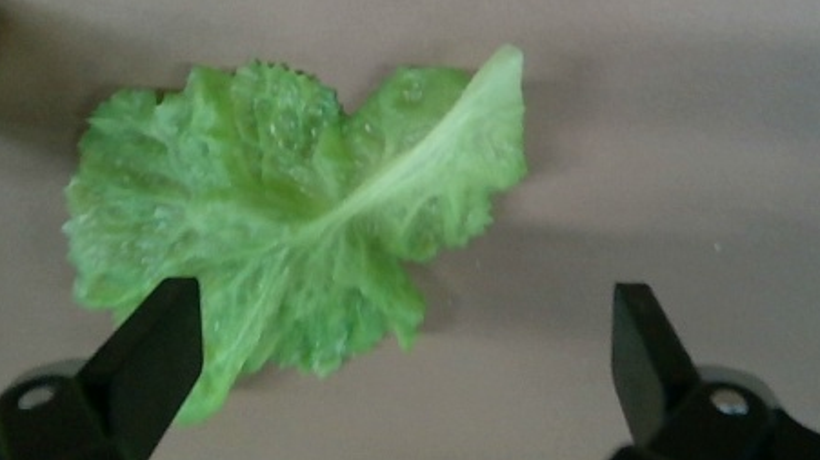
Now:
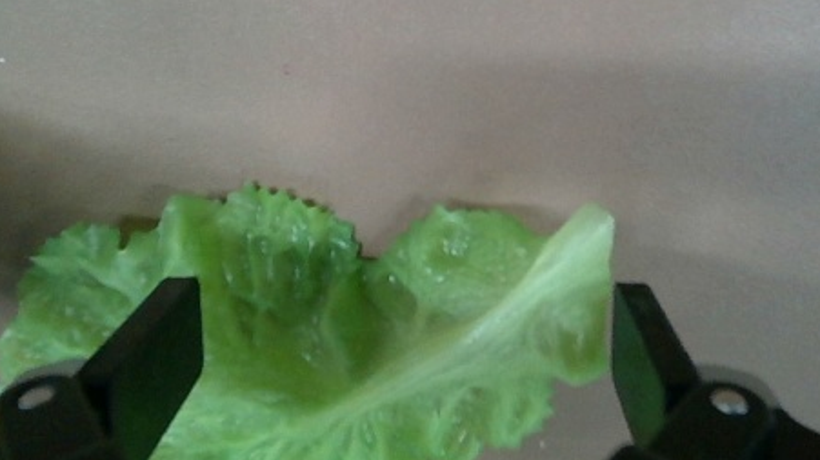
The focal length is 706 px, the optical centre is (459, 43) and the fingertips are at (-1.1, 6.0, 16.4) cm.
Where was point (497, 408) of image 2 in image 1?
[448, 214]
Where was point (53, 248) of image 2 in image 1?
[105, 110]
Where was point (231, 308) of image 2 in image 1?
[243, 152]
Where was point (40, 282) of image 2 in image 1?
[96, 141]
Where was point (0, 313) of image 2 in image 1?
[66, 165]
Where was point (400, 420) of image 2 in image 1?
[376, 228]
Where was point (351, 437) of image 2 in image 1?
[340, 240]
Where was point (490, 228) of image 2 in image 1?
[439, 79]
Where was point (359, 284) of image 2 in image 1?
[342, 133]
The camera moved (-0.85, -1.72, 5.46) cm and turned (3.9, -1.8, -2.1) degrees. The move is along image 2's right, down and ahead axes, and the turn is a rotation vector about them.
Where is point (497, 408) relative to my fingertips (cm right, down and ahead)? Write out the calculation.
In image 1: (448, 214)
Lens distortion: small
Corrected for the turn = (448, 214) rotated by (-3.9, 1.8, 2.1) degrees = (463, 266)
Parallax in y = 266 - 408 = -142 px
Pixels from centre = 266 - 43 = 223 px
Depth = (focal length * move down - pixels from centre * move ahead) / parallax = (706 * (-1.72) - 223 * 5.46) / (-142) = (-1214.32 - 1217.58) / (-142) = -2431.9 / (-142) = 17.1 cm
Right of the camera = (x - centre x) * depth / focal length = (497 - 459) * 17.1 / 706 = 0.9 cm
Down from the camera = (y - centre y) * depth / focal length = (408 - 43) * 17.1 / 706 = 8.8 cm
Offset = (right, down, depth) - fingertips = (0.9, 8.8, 17.1) - (-1.1, 6.0, 16.4) = (2.0, 2.8, 0.7) cm
Is that point where the fingertips would close? no
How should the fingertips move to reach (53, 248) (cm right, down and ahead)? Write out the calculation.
In image 1: (105, 110)
Lens distortion: small
Corrected for the turn = (105, 110) rotated by (-3.9, 1.8, 2.1) degrees = (127, 145)
Parallax in y = 145 - 248 = -103 px
Pixels from centre = 145 - 43 = 102 px
Depth = (focal length * move down - pixels from centre * move ahead) / parallax = (706 * (-1.72) - 102 * 5.46) / (-103) = (-1214.32 - 556.92) / (-103) = -1771.24 / (-103) = 17.2 cm
Right of the camera: about -10.0 cm
Down from the camera: about 5.1 cm
Offset = (right, down, depth) - fingertips = (-10.0, 5.1, 17.2) - (-1.1, 6.0, 16.4) = (-8.9, -0.9, 0.8) cm
Is that point where the fingertips would close? no
